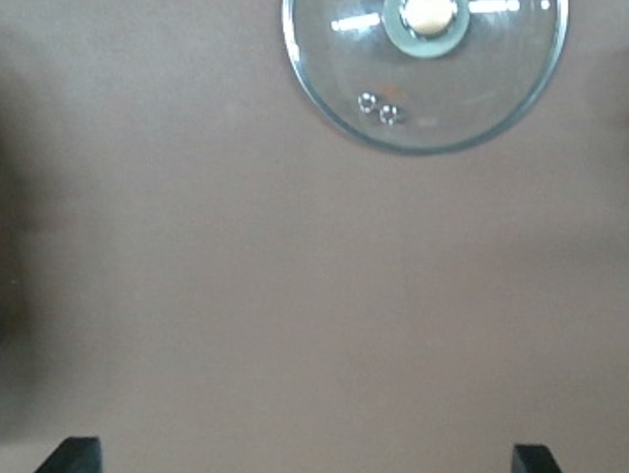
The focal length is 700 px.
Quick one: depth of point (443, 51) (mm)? Close to 570 millimetres.
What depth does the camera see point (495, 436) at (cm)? The camera is 66.7 centimetres from point (495, 436).
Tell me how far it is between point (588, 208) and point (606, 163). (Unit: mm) It comes to 43 millimetres.
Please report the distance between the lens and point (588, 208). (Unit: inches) 24.1 inches or so.
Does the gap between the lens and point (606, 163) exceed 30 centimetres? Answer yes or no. yes
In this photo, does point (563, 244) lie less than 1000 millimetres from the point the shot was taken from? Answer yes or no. yes
